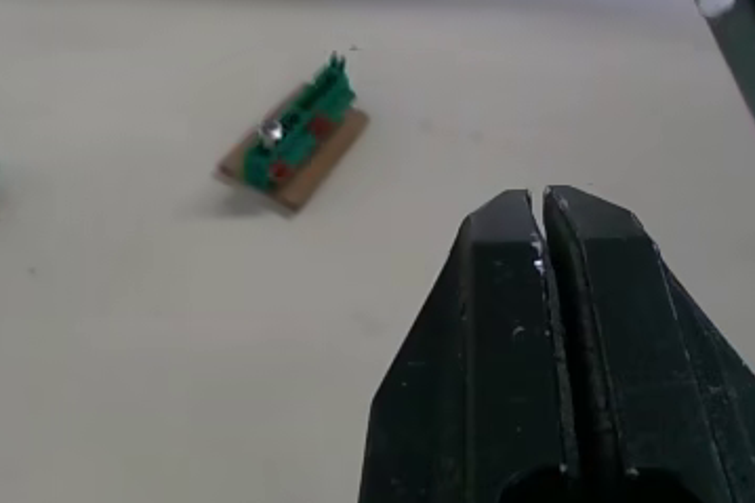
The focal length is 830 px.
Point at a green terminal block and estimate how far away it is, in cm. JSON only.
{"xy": [293, 135], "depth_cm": 23.5}
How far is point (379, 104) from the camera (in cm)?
27.4
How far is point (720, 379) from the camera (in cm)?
6.6
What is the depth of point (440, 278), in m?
0.08
